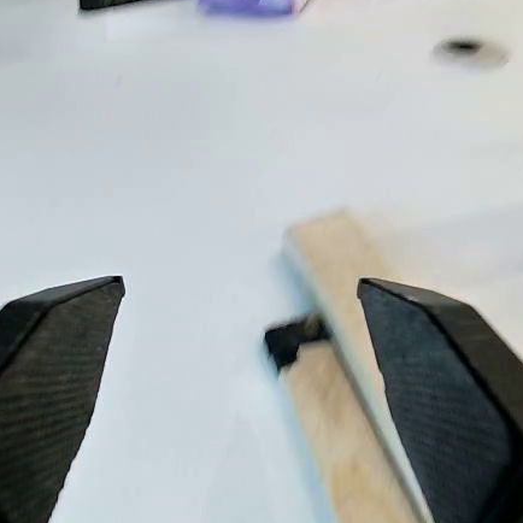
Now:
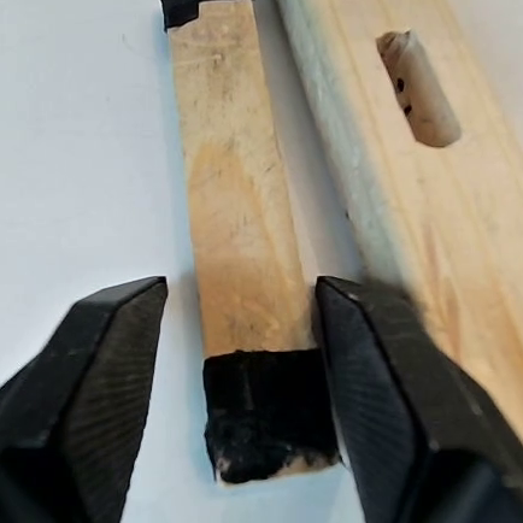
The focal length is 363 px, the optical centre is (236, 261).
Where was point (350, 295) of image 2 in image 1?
on the gripper
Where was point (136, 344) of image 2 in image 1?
on the gripper
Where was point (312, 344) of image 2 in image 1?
out of view
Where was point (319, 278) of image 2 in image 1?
on the gripper
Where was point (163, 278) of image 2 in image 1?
on the gripper
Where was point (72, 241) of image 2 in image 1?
out of view
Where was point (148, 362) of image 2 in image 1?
on the gripper
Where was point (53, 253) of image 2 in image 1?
out of view
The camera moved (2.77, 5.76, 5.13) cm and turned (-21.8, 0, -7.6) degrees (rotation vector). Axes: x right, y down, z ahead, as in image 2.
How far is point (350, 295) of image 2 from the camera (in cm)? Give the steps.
In image 1: it moves with the camera, so can't triangulate
Estimated depth ≈ 7.7 cm
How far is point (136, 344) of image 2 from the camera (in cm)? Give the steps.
In image 1: it moves with the camera, so can't triangulate
Estimated depth ≈ 7.7 cm
